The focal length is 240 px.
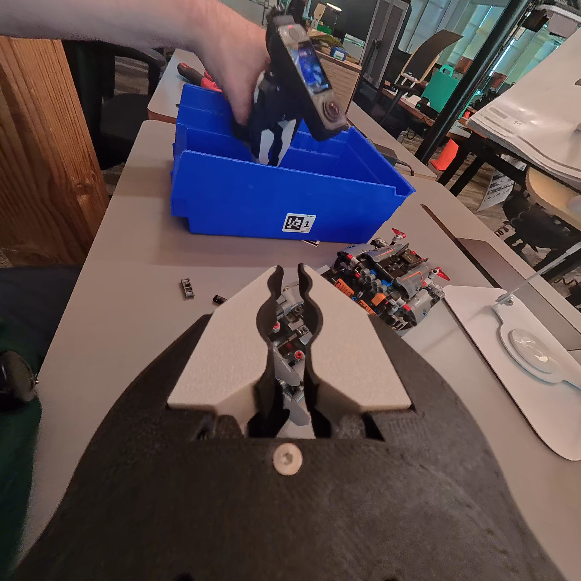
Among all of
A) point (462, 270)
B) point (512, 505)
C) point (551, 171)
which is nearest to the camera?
point (512, 505)

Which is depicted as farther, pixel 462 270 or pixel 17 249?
pixel 17 249

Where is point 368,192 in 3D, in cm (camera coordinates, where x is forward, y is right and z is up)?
(29.9, 9.6, 12.0)

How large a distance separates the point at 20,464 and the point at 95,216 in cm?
57.3

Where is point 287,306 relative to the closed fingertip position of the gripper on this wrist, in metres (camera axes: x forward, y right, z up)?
(0.059, -0.003, -0.028)

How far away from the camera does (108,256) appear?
0.815ft

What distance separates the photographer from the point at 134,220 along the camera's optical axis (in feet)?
0.951

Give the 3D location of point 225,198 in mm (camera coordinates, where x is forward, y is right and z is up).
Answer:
(269, -72, 101)

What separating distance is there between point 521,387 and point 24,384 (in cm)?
45.7

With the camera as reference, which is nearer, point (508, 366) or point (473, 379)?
point (473, 379)

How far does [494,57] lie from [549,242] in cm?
152.1

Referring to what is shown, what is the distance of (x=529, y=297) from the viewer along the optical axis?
1.410 ft

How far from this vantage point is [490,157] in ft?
5.494

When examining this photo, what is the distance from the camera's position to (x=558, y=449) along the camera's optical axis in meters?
0.245

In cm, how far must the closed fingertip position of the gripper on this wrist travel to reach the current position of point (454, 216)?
59.9

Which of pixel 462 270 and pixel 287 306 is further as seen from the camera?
pixel 462 270

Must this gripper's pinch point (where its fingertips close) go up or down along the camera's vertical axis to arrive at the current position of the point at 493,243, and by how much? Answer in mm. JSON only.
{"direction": "up", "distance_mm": 90}

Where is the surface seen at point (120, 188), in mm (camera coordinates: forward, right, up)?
(317, -222, 132)

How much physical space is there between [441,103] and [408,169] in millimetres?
2555

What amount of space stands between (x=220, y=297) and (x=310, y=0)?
6.773 m

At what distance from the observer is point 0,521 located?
0.123 meters

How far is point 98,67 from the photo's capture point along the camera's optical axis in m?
0.600

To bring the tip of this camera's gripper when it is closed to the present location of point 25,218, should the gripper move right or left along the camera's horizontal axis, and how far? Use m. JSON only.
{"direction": "left", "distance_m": 0.516}

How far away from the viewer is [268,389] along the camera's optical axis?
0.076 metres

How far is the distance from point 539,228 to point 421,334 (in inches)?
76.01

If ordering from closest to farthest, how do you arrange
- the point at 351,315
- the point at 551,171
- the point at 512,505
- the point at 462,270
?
the point at 512,505 → the point at 351,315 → the point at 551,171 → the point at 462,270

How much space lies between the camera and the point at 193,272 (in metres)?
0.266
